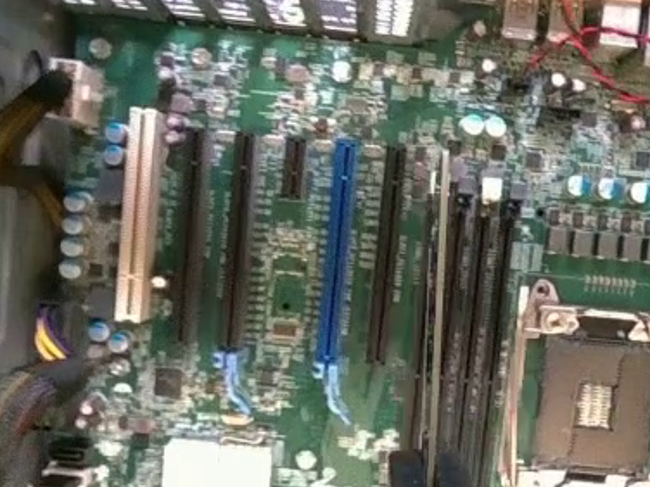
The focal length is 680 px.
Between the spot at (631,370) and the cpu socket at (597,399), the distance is 1.9 cm.
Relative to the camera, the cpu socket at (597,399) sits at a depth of 27.9 cm.
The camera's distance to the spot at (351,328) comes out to 28.4 cm.
